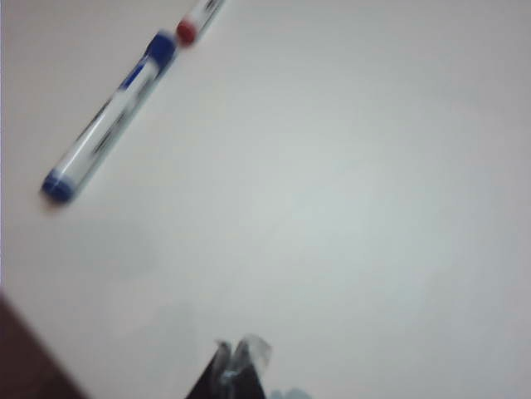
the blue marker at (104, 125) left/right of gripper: left
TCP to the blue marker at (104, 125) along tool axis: 16 cm
